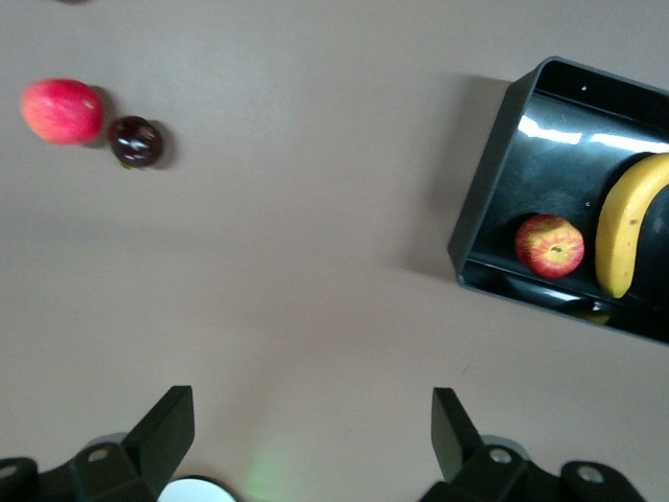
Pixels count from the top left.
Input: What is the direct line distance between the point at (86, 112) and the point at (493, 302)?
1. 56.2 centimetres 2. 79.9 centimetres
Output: 1
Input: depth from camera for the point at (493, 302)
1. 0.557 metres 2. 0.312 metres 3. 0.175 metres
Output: 1
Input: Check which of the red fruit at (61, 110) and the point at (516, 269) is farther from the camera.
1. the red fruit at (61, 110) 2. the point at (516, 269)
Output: 2
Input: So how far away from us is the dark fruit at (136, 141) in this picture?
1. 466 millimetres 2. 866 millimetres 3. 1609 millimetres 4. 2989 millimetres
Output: 1
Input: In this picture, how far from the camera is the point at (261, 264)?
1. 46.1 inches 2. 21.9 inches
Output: 2
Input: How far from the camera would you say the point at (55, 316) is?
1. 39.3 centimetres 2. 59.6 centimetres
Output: 2
